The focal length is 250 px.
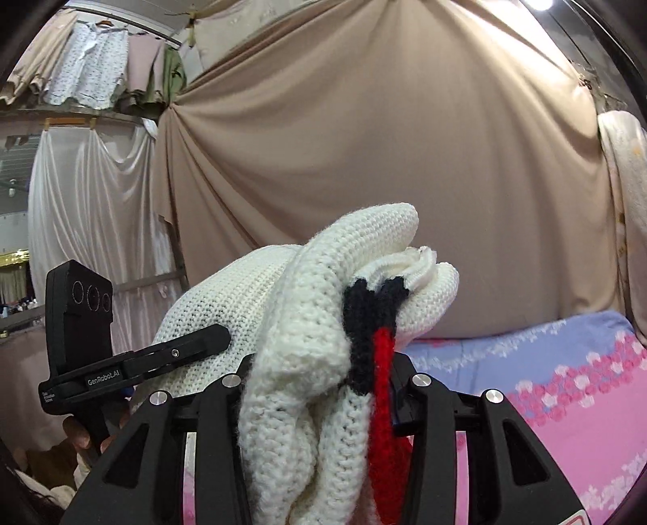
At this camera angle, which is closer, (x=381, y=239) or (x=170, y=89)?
(x=381, y=239)

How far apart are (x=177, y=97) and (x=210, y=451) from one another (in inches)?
45.15

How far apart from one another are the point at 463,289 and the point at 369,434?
56.1cm

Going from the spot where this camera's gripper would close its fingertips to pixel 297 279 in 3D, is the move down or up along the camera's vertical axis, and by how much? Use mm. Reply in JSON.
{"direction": "up", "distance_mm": 34}

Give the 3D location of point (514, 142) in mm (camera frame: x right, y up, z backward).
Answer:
(439, 298, -397)

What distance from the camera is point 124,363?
10.3 cm

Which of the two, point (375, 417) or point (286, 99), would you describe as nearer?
point (375, 417)

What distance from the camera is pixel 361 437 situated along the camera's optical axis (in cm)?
7.2

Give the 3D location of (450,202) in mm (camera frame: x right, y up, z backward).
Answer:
(282, 154, -497)

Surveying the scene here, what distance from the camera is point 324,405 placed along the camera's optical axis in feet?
0.271

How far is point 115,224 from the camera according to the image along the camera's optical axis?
68.6cm

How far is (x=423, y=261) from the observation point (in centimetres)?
12.4

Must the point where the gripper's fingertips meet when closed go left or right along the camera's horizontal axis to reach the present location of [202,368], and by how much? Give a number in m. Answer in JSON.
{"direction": "left", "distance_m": 0.079}

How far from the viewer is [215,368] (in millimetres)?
136

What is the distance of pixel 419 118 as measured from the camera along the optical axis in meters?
0.469

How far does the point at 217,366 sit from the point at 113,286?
911 millimetres

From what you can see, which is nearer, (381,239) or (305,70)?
(381,239)

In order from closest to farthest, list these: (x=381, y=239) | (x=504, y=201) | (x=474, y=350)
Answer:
1. (x=381, y=239)
2. (x=504, y=201)
3. (x=474, y=350)

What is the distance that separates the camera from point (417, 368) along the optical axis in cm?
54.3

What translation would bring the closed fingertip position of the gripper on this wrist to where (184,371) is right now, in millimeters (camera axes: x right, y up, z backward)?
(-94, -30, -8)

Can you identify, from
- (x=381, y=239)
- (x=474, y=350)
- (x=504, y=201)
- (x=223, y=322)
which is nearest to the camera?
(x=381, y=239)

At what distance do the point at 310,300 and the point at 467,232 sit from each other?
1.753 ft

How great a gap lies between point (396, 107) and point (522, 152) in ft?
1.052

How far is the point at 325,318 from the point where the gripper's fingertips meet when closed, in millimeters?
48

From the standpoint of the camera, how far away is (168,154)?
804mm

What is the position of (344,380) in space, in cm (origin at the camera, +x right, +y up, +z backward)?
(0.7, -3.8, -8.2)

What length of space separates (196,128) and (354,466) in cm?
97.1
